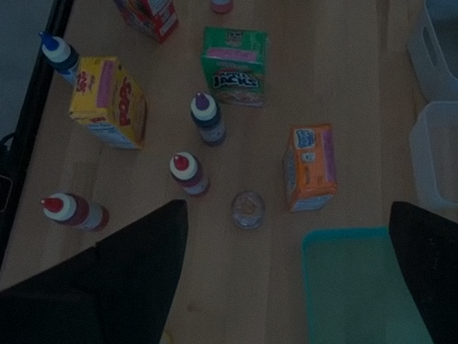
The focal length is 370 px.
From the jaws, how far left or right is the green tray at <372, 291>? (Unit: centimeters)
Right 12.6 centimeters.
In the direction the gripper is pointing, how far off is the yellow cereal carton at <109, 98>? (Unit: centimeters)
28.5 centimeters.
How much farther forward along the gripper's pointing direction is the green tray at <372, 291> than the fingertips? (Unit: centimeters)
25.7 centimeters.
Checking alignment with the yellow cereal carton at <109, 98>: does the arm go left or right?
Left.
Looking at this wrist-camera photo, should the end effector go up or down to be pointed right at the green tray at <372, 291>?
Down.
